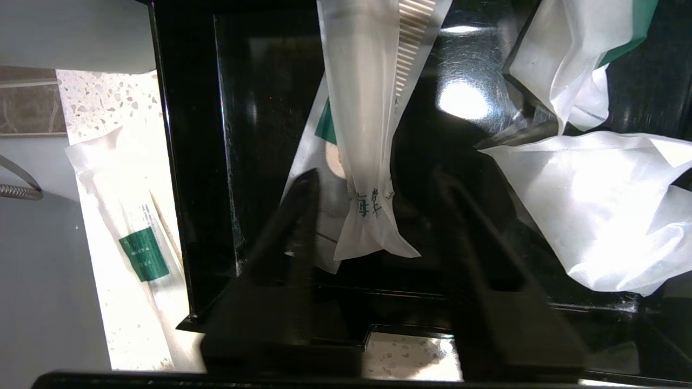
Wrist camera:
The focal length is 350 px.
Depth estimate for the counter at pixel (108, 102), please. 19.8 centimetres
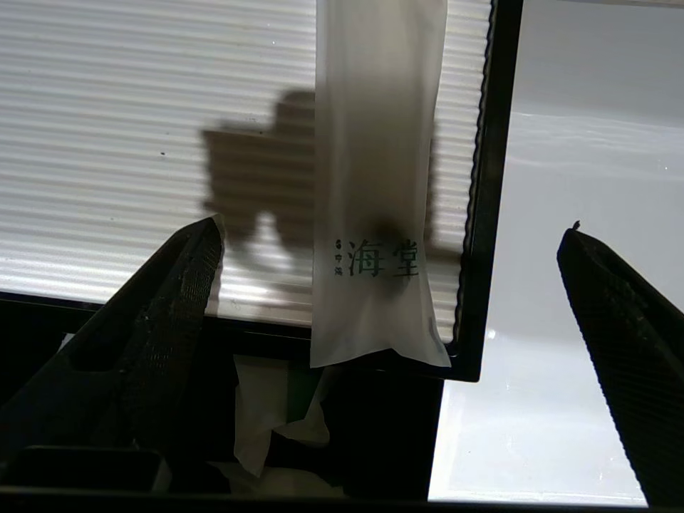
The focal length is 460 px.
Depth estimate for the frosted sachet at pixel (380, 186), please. 12.5 centimetres
